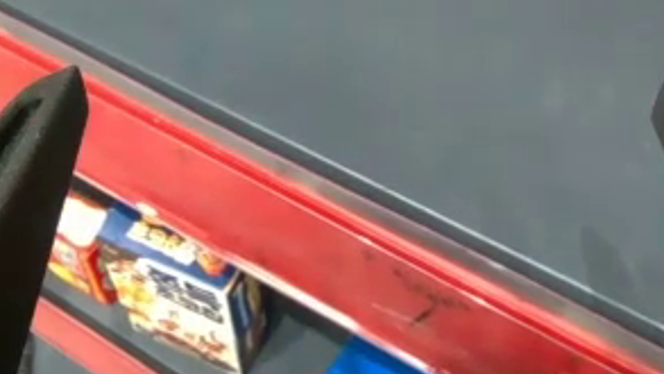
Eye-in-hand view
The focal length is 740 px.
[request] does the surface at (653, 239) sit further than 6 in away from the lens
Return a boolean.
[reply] true
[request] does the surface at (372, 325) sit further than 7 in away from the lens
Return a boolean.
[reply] true
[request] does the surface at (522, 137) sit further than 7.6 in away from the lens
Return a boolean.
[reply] true
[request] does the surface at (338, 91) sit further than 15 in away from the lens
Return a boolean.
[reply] false
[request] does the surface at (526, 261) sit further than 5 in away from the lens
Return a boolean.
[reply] true
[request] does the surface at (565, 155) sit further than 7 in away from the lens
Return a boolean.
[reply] true
